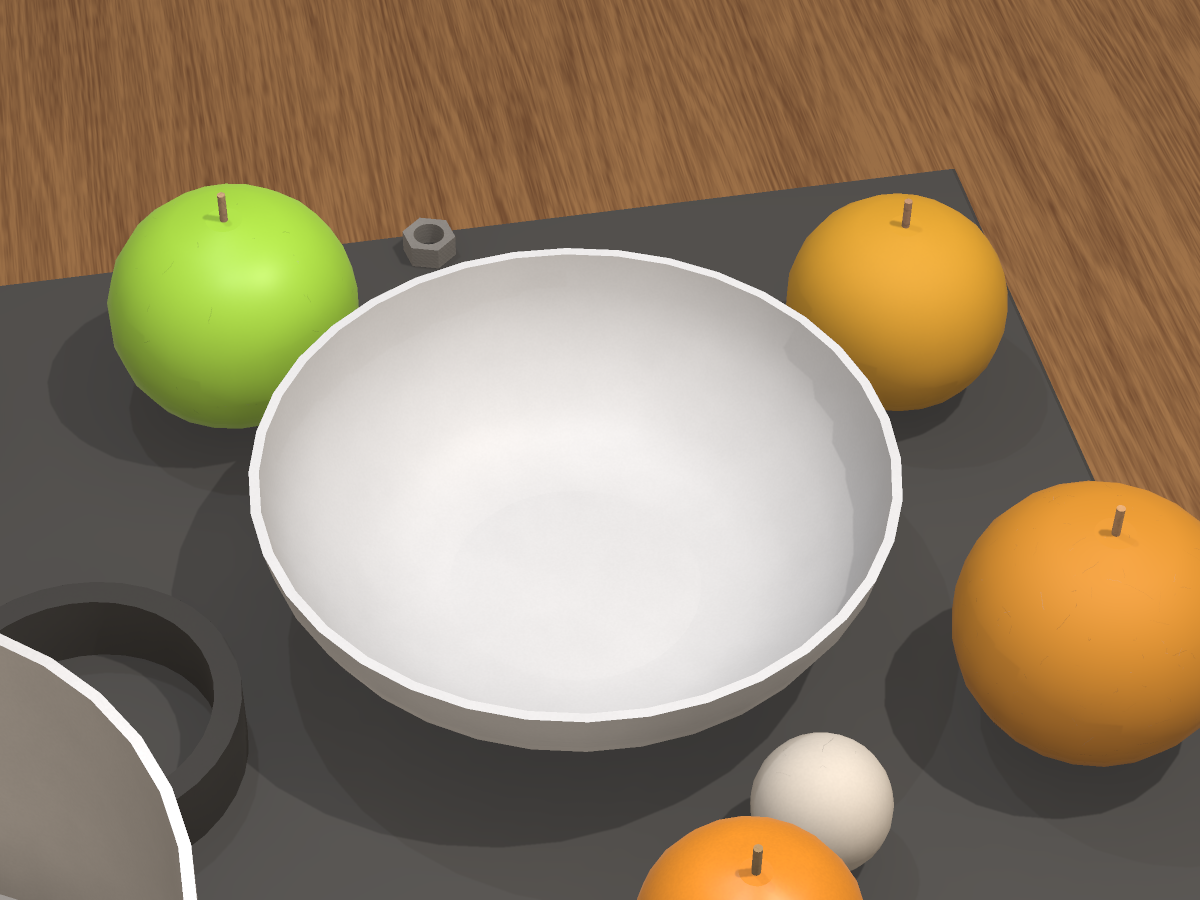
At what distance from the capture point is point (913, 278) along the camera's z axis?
84.6cm

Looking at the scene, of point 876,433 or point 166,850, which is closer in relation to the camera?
point 166,850

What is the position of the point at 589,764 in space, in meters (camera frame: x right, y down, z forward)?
(-0.003, 0.091, 0.789)

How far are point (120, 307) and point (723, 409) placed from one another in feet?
0.63

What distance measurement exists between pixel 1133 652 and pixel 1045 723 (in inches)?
1.32

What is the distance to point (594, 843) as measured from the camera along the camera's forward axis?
0.77 metres

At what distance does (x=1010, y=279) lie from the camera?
1.98 metres

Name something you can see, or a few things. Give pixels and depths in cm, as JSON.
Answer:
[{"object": "nut", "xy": [426, 235], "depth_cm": 94.5}]

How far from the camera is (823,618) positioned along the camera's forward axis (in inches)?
31.22

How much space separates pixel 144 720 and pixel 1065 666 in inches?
10.55

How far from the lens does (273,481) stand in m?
0.81

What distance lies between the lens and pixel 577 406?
2.860 ft

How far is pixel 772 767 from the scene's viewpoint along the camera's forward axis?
29.42 inches

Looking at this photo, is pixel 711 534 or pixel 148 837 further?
pixel 711 534

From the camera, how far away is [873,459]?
0.81 meters

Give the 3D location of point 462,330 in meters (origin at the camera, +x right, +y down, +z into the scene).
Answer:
(-0.044, -0.038, 0.864)

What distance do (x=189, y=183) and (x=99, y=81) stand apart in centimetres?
14.8

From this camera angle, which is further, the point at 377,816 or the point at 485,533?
the point at 485,533
